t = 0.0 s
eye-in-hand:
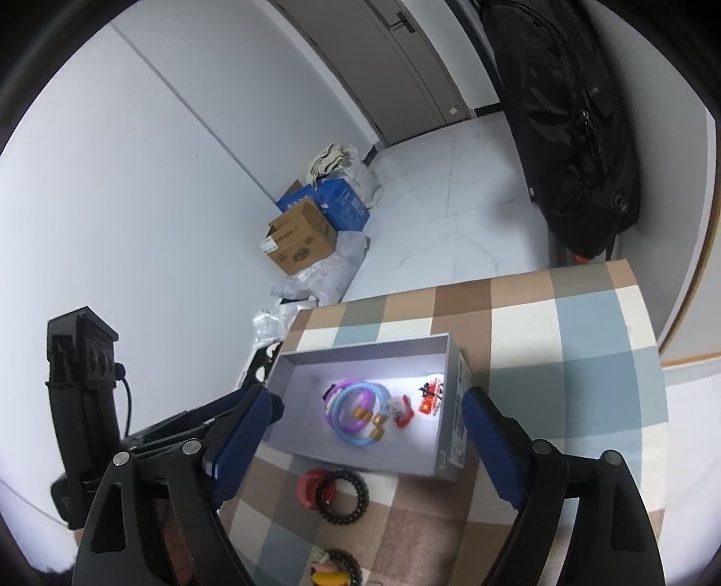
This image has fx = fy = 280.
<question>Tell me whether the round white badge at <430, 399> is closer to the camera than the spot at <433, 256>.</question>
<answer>yes</answer>
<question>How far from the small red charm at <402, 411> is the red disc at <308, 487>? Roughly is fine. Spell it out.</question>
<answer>twelve centimetres</answer>
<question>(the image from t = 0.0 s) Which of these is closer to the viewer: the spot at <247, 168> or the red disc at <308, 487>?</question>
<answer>the red disc at <308, 487></answer>
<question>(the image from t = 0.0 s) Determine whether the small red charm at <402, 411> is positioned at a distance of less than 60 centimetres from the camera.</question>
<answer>yes</answer>
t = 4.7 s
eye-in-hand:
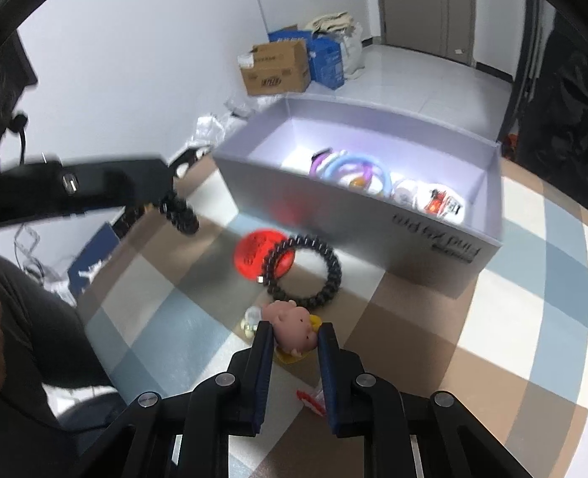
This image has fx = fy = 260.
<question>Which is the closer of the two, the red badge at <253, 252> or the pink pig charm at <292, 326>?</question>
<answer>the pink pig charm</answer>
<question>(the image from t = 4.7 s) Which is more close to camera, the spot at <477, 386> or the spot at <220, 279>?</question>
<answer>the spot at <477, 386></answer>
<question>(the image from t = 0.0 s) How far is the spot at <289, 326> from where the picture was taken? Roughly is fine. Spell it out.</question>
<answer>one hundred thirteen centimetres</answer>
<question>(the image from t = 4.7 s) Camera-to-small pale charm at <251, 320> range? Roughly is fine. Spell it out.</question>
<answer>sixteen centimetres</answer>
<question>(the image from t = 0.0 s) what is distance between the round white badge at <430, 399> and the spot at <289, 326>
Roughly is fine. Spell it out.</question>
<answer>ninety-eight centimetres</answer>
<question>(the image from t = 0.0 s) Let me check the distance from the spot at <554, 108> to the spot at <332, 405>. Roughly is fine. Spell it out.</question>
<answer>forty-one centimetres</answer>
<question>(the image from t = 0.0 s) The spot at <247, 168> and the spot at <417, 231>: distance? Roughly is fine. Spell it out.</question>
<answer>ninety centimetres</answer>
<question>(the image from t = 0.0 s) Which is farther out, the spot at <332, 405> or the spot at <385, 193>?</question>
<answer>the spot at <385, 193></answer>
